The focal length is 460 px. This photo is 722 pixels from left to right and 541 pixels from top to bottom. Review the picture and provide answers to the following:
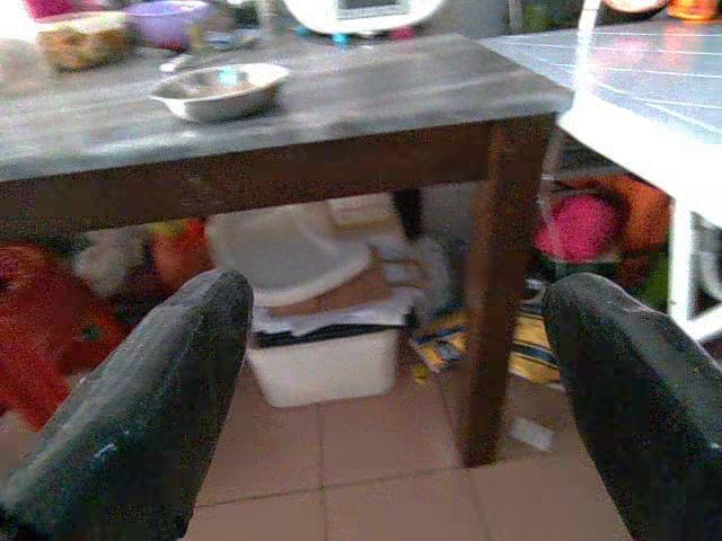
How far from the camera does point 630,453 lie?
7.1cm

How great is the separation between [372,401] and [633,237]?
64.4cm

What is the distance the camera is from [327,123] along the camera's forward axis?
16.37 inches

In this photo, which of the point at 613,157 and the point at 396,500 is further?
the point at 396,500

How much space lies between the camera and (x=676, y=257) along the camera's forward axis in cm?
60.1

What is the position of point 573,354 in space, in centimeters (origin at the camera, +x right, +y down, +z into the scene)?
(4.2, 1.8, 8.9)

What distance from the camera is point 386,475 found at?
867 mm

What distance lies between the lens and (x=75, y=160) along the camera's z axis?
15.98 inches

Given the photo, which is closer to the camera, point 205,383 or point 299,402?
point 205,383

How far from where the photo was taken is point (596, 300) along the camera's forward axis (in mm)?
84

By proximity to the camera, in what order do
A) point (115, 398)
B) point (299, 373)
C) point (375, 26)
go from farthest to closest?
point (299, 373), point (375, 26), point (115, 398)

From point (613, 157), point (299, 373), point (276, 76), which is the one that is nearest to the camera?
point (613, 157)

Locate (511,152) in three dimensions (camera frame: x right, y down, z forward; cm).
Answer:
(15.7, -11.4, 47.3)

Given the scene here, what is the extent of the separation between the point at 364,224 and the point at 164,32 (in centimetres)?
52.6

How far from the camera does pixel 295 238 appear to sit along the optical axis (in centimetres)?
101.5

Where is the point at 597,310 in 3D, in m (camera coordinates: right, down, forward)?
(0.043, 0.009, 0.082)

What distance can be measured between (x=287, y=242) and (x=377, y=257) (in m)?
0.201

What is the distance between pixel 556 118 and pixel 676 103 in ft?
0.337

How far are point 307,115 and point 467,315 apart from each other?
14.81 inches

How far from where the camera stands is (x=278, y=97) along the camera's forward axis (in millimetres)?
492

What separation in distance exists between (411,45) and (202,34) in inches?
15.18

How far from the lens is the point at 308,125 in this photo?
0.416 m

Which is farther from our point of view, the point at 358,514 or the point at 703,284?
the point at 358,514
